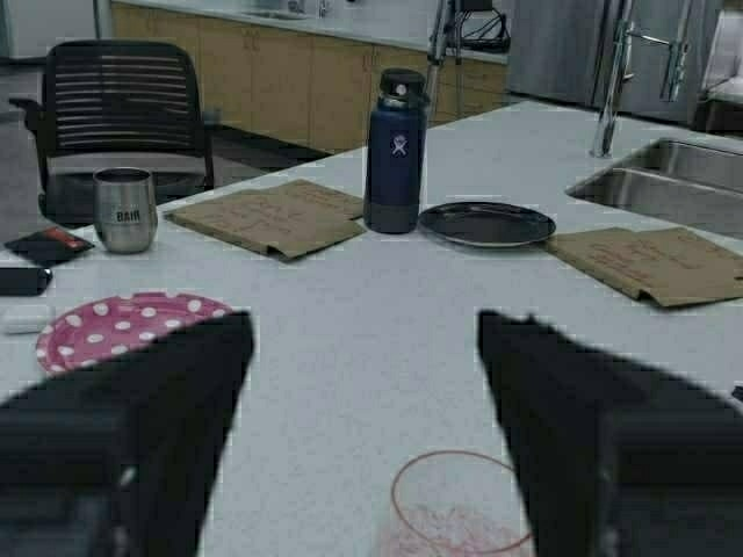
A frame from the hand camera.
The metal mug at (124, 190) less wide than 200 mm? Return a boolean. True
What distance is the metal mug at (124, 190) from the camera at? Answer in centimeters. Roughly 99.3 cm from the viewpoint.
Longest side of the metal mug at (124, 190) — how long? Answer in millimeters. 113 mm end to end.
